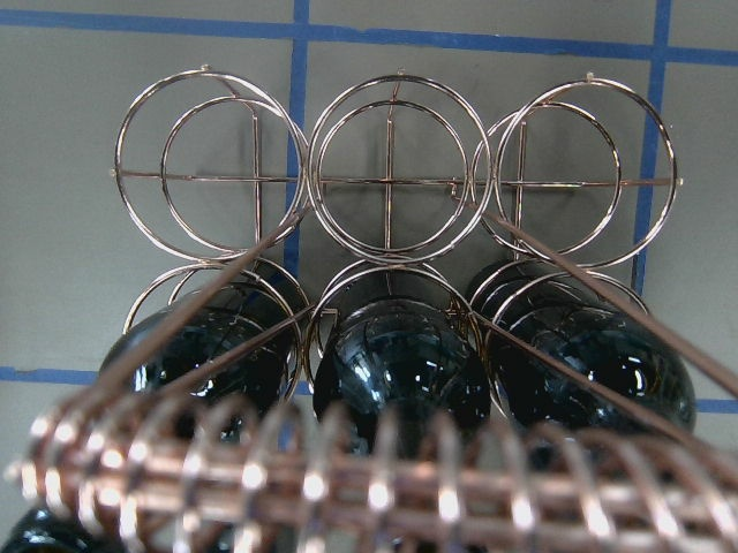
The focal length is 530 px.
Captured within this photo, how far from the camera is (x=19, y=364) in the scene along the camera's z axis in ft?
1.197

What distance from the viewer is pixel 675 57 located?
1.135 feet

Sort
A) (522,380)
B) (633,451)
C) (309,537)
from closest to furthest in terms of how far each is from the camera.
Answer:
(309,537) < (633,451) < (522,380)

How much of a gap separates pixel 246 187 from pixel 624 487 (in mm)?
292

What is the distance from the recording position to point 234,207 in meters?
0.354

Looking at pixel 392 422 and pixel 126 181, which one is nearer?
pixel 392 422

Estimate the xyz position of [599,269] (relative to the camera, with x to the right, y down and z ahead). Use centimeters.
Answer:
(14.8, -0.3, 35.3)

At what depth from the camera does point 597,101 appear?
349 mm

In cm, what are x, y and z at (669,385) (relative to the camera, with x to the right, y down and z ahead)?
(10.3, 3.9, 18.6)

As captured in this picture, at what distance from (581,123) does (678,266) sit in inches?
4.65

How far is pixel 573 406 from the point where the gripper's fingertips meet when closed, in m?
0.073

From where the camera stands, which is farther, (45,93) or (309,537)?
(45,93)

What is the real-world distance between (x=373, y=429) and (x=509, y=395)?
7.9cm

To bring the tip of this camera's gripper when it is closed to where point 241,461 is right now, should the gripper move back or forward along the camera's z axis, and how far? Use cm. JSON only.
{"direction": "back", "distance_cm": 4.2}

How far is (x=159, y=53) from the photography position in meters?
0.342

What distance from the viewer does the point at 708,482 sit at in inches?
5.15

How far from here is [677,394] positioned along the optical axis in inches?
7.28

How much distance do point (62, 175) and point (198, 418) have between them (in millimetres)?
249

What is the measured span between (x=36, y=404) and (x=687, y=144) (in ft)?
1.566

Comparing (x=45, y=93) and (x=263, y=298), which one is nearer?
(x=263, y=298)

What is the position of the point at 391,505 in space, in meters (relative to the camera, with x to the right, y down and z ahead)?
(0.003, 0.049, 0.112)

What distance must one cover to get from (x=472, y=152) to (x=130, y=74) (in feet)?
0.745

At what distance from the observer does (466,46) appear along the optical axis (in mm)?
344

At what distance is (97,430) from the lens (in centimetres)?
12.4

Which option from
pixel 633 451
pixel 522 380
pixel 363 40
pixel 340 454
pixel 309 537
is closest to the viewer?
pixel 309 537

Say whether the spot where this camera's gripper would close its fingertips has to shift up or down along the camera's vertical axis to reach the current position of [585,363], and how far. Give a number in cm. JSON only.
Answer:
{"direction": "up", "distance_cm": 2.6}

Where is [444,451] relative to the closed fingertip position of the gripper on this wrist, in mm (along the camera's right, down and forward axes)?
(11, -5, 6)
